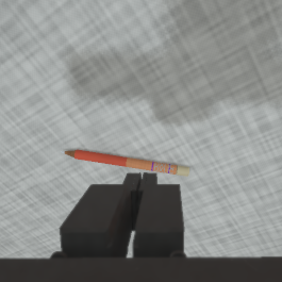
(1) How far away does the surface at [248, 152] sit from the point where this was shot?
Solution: Around 8.9 inches.
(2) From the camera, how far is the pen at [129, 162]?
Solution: Around 9.7 inches.
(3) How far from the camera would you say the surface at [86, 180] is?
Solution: Around 11.0 inches.
